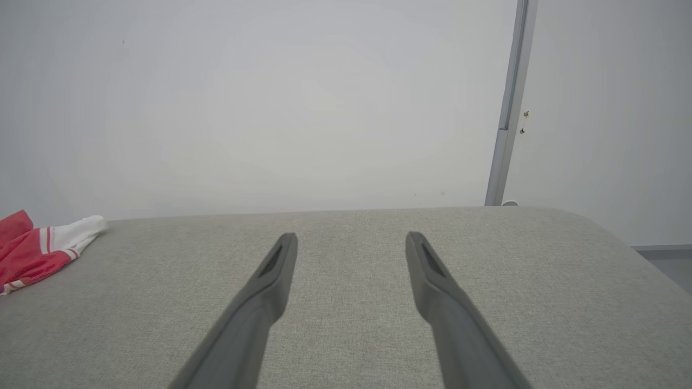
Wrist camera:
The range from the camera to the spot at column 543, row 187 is 27.0 inches.
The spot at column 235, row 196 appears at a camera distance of 26.7 inches.
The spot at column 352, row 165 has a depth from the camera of 24.6 inches.
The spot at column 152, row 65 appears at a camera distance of 21.9 inches.
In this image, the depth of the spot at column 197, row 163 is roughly 25.4 inches.
